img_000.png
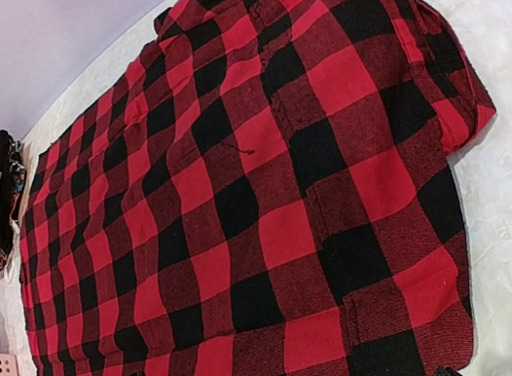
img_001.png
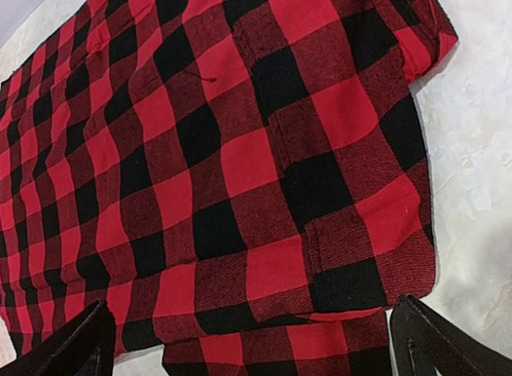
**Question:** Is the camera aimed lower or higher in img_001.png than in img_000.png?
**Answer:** lower

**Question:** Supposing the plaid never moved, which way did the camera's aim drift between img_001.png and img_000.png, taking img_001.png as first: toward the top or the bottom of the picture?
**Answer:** the top

